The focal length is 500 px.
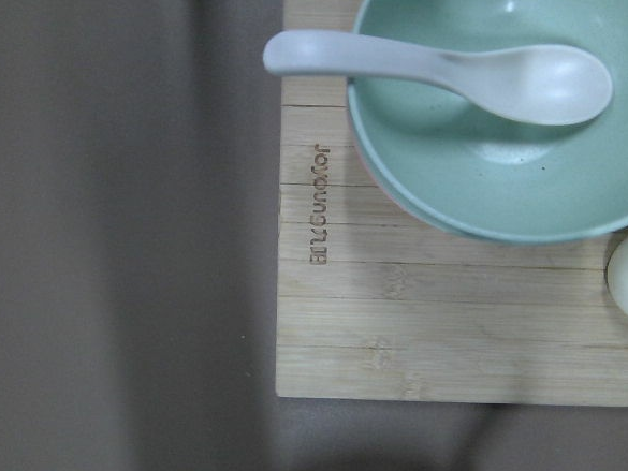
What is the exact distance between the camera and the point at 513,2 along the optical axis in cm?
22.4

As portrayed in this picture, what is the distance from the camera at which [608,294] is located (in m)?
0.295

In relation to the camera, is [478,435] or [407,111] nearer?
[407,111]

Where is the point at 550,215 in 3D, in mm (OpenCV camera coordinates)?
(94, -8, 198)

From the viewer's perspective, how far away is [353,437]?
32.5 cm

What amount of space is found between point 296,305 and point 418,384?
8.9 centimetres

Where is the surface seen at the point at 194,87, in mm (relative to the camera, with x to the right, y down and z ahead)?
(-72, -90, 301)

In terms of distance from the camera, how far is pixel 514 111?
213 millimetres

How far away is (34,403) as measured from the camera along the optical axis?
1.075 feet

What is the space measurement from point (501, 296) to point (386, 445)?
12.3cm

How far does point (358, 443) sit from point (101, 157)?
245 mm

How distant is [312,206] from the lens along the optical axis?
292 mm

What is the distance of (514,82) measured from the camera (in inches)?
8.41

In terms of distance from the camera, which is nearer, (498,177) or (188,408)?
(498,177)

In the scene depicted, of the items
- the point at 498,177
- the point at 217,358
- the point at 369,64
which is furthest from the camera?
the point at 217,358

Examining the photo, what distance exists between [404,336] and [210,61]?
203mm

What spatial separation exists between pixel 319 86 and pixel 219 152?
74 millimetres

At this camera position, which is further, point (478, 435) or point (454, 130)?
point (478, 435)

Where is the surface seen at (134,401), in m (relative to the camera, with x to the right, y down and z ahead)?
(-0.117, 0.109, 0.326)

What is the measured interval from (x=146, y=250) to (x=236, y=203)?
0.065m

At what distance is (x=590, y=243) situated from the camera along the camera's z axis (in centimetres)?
29.3

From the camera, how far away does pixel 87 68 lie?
0.301 m

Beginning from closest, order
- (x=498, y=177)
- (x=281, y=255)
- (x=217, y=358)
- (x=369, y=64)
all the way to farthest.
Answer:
(x=369, y=64), (x=498, y=177), (x=281, y=255), (x=217, y=358)
